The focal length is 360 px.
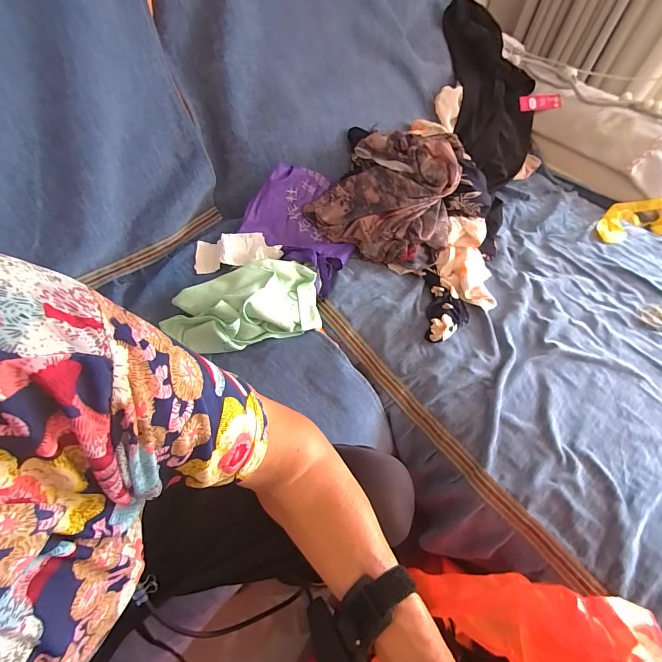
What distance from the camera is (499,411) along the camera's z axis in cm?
52.3

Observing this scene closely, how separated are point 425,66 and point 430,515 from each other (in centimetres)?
94.5

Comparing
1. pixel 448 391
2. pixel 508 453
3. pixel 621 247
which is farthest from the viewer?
pixel 621 247

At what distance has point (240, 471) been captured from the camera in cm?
29.0

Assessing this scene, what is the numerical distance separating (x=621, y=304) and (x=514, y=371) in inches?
12.18

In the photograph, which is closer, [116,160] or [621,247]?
[116,160]

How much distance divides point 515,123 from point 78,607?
1.22m

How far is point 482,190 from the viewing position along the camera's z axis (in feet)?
2.26

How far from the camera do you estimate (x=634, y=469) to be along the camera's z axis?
1.624ft

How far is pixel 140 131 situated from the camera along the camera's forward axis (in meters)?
0.61

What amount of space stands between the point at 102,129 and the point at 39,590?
62.3cm

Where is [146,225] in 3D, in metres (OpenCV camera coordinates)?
(-0.328, -0.189, 0.648)

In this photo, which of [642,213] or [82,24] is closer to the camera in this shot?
[82,24]

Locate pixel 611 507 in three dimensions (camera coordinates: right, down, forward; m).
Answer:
(0.354, 0.223, 0.460)

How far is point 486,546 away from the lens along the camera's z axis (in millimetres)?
503

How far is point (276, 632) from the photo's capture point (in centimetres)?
137.1

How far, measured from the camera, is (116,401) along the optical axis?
171 millimetres

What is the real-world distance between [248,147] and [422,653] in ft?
2.48

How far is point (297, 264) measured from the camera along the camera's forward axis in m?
0.63

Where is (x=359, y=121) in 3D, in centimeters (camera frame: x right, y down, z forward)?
(6.0, -44.0, 76.3)

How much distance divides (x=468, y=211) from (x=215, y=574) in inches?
27.40

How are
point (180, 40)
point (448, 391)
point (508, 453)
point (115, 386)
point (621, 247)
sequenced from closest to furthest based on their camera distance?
point (115, 386)
point (508, 453)
point (448, 391)
point (180, 40)
point (621, 247)
